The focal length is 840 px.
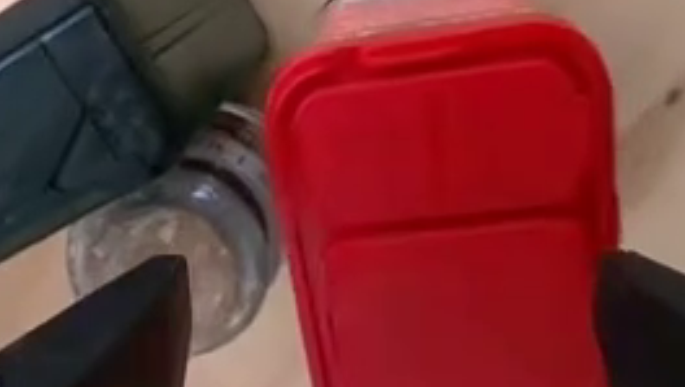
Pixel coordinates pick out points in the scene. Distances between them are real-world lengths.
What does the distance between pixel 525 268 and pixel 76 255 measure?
0.266ft

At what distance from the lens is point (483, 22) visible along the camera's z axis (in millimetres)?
114

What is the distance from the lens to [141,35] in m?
0.12

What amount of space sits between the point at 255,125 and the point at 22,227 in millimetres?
71

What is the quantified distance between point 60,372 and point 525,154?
0.07 meters

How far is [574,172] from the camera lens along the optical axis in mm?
114

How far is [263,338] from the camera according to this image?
0.22 metres

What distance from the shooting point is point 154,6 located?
0.417 ft

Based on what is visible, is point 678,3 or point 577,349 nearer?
point 577,349

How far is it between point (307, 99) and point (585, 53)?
37 mm

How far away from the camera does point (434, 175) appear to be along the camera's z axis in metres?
0.12

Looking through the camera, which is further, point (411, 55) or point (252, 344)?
point (252, 344)

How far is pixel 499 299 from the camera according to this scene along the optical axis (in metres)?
0.12

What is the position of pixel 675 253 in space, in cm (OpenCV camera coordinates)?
(7.9, 1.4, 20.3)

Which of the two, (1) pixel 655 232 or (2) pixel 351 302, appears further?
(1) pixel 655 232

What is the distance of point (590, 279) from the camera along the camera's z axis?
0.393 feet

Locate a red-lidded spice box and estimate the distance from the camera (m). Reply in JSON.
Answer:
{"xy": [447, 235], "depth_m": 0.119}

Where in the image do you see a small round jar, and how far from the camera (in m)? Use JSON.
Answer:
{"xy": [193, 235], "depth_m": 0.150}

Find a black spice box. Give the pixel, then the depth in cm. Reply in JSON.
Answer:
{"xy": [27, 141], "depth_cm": 11.7}

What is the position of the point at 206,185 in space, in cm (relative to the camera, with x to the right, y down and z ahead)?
(-2.5, -0.2, 15.3)
